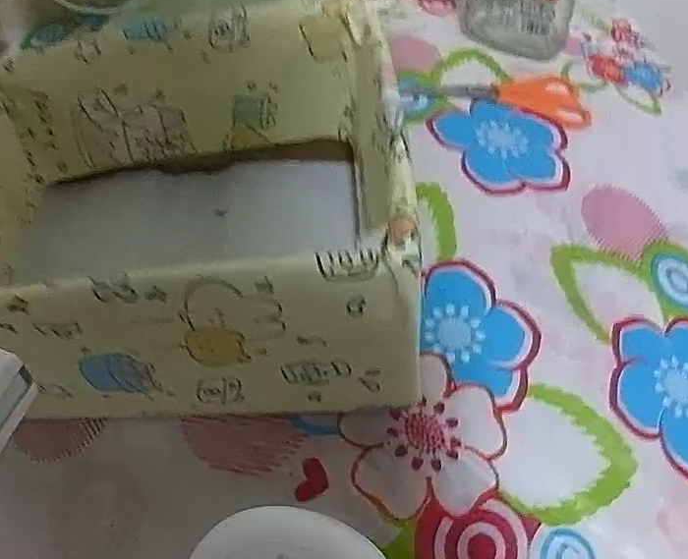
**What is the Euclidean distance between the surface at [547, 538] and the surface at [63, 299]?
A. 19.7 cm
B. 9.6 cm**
A

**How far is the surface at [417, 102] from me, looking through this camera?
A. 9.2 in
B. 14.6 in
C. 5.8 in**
B

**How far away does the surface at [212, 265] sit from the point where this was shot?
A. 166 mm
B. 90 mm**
A

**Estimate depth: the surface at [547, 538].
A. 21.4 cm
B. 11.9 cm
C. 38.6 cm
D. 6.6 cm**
A

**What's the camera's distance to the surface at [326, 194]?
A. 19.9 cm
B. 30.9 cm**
B

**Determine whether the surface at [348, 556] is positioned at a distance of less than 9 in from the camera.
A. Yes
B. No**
A

